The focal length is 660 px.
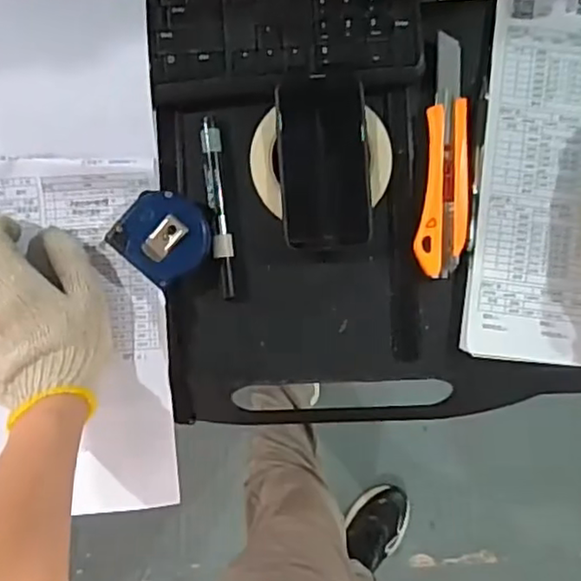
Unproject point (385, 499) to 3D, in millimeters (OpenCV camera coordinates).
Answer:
(189, 418, 1355)

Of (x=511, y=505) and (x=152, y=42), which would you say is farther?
(x=511, y=505)

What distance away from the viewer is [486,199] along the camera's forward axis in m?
0.513

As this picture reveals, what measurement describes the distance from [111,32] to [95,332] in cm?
22.9

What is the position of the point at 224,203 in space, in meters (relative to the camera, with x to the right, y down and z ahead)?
(-0.053, -0.070, 0.517)

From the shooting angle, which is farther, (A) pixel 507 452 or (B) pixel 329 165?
(A) pixel 507 452

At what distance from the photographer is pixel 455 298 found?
0.522m

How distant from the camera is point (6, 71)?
0.490m

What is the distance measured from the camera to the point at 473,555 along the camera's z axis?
4.658 feet

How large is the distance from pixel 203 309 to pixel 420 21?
280 millimetres

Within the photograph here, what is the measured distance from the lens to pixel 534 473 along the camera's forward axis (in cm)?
141.3

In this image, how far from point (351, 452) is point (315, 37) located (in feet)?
3.637

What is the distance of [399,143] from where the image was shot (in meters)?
0.516

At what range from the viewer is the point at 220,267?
0.512m

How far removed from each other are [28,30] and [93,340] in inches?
9.57

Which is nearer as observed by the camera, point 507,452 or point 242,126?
point 242,126

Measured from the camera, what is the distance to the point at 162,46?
1.611 ft

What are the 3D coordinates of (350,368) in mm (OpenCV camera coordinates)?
(47, 61, 523)

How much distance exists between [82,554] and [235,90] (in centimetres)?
120.6

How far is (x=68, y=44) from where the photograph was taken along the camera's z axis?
0.489m

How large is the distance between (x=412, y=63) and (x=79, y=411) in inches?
14.02
